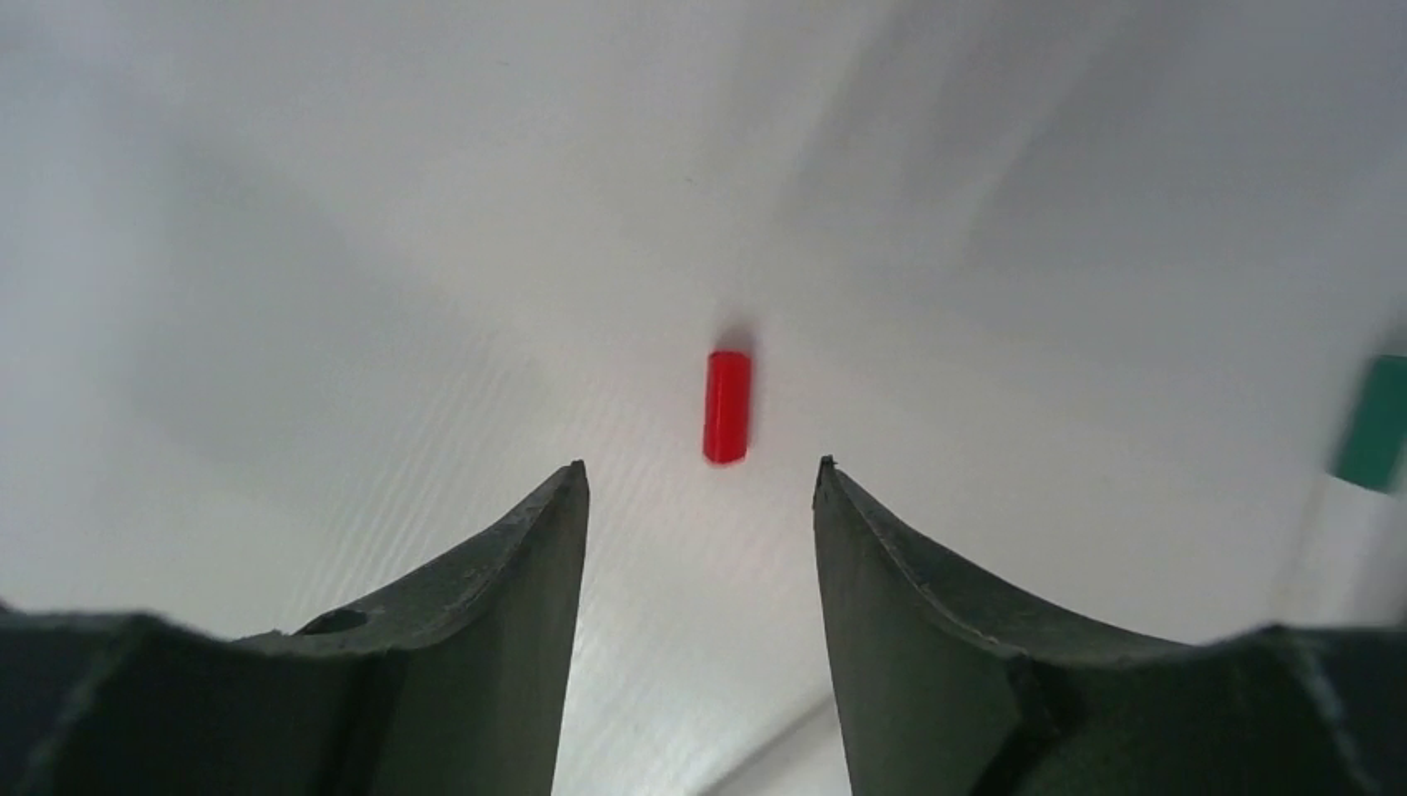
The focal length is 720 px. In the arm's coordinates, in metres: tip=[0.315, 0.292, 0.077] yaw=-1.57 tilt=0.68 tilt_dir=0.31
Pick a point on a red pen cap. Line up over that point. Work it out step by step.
Red pen cap: at (724, 405)
Going straight down, the gripper lands at: (750, 408)
Gap right in the picture ≈ -0.007 m
Gap up in the picture ≈ 0.001 m
Picture right, in the arm's axes = (cos(yaw), sin(yaw)) = (cos(-1.57), sin(-1.57)) = (0.001, -1.000)
Picture up, in the arm's axes = (-sin(yaw), cos(yaw)) = (1.000, 0.001)
Move = gap right × picture right + gap up × picture up = -0.007 × (0.001, -1.000) + 0.001 × (1.000, 0.001) = (0.001, 0.007) m
Goal = tip + move = (0.315, 0.292) + (0.001, 0.007) = (0.316, 0.299) m
Length of the move = √(0.001² + 0.007²) = 0.007 m
Lined up to begin with (within 0.02 m)? 0.007 < 0.02, so yes
